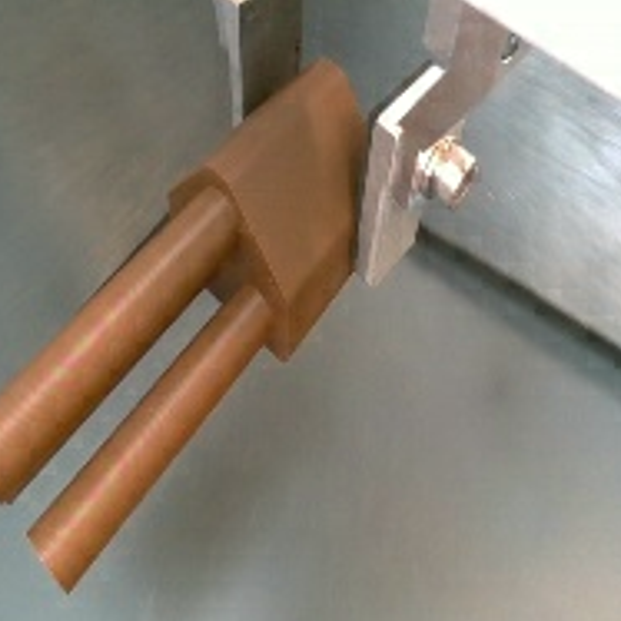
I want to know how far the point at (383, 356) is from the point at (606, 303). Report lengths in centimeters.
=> 9.7cm
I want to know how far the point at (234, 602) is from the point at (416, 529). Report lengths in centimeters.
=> 7.0cm
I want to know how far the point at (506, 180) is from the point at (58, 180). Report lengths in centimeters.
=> 20.0cm
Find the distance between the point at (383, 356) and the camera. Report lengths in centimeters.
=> 23.1cm
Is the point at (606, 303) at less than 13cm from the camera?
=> no
